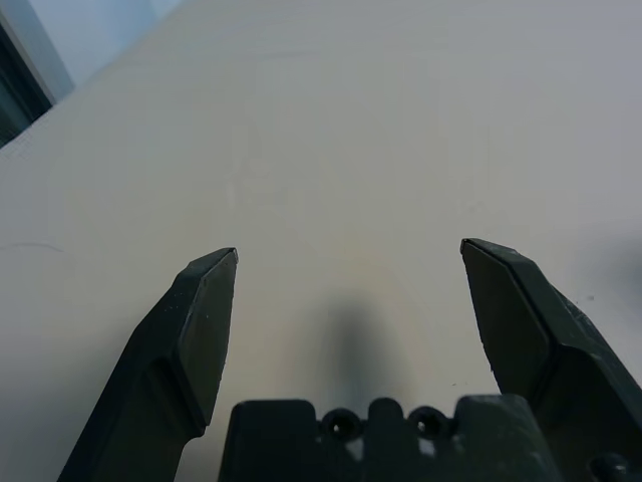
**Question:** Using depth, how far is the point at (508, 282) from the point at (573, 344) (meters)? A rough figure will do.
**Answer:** About 0.02 m apart.

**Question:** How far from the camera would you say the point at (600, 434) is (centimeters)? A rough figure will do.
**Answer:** Looks like 7 cm.

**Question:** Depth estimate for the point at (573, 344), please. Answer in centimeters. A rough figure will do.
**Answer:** The point at (573, 344) sits about 8 cm away.

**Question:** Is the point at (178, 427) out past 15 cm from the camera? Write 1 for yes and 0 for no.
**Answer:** 0

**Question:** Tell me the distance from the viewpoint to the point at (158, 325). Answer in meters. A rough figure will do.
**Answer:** About 0.08 m.

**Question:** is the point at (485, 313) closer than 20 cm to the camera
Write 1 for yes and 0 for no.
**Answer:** 1

